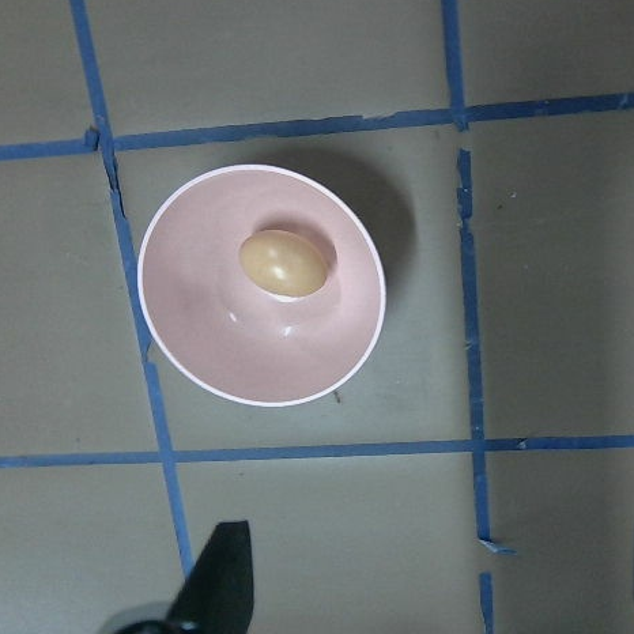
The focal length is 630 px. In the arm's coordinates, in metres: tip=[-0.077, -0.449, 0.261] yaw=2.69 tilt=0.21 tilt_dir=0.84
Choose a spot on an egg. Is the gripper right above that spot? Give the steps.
Egg: pixel (285, 265)
Spot straight below the gripper: (432, 276)
Error right in the image ≈ -0.094 m
Error up in the image ≈ 0.010 m
Image right, in the arm's axes = (cos(yaw), sin(yaw)) = (cos(2.69), sin(2.69)) = (-0.900, 0.436)
Image up, in the arm's axes = (-sin(yaw), cos(yaw)) = (-0.436, -0.900)
Move = error right * image right + error up * image up = -0.094 * (-0.900, 0.436) + 0.010 * (-0.436, -0.900) = (0.080, -0.050) m
Target = tip + move = (-0.077, -0.449) + (0.080, -0.050) = (0.003, -0.499) m
Distance to move = sqrt(0.080^2 + (-0.050)^2) = 0.094 m
Lined up (within 0.02 m)? 0.094 >= 0.02, so no
